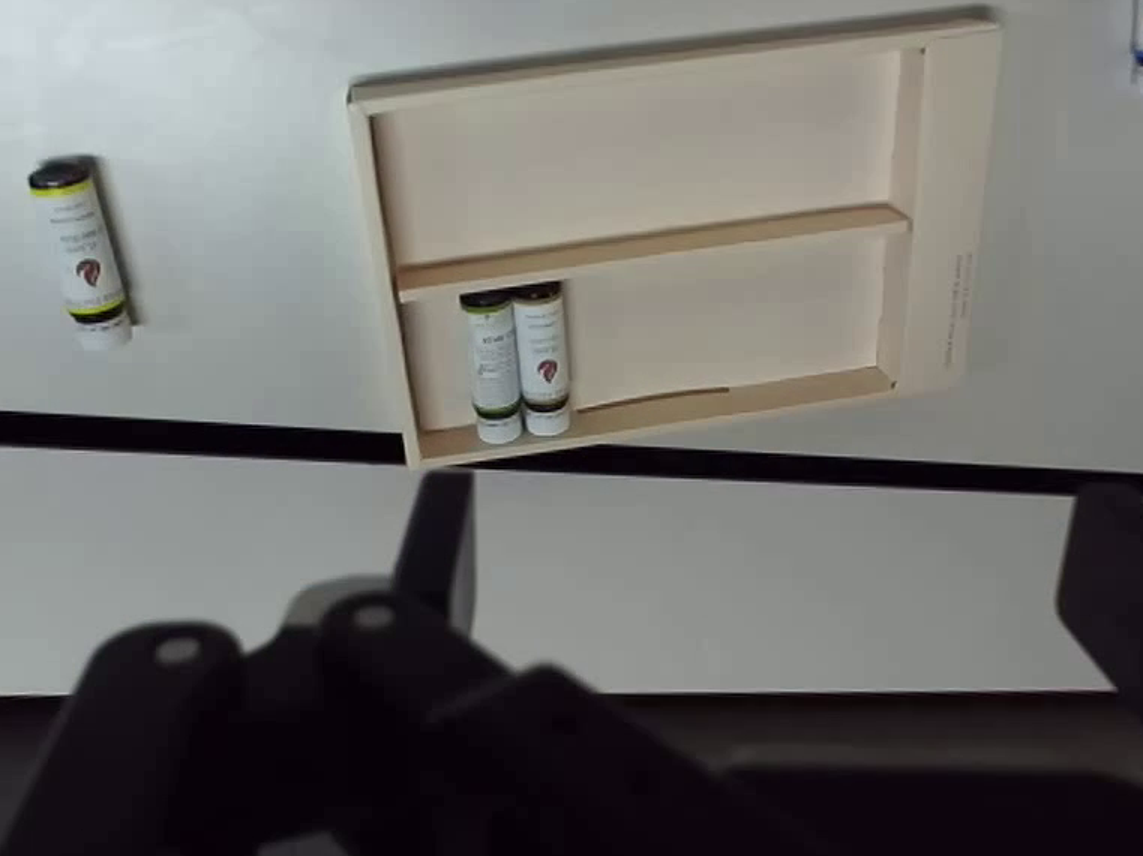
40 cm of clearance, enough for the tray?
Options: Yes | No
Yes

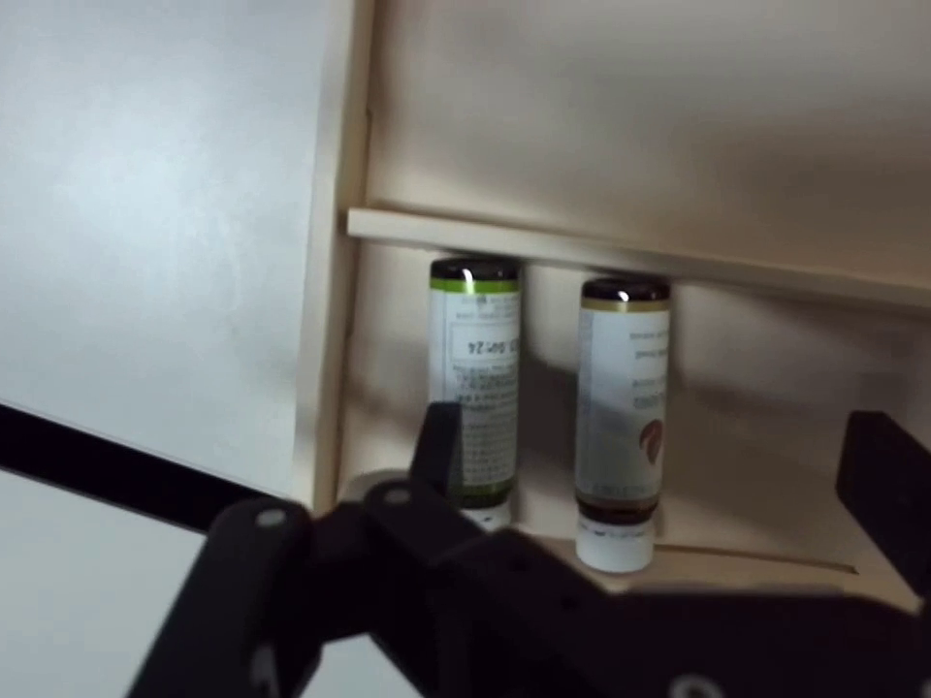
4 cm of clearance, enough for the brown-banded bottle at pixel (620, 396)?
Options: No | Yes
Yes

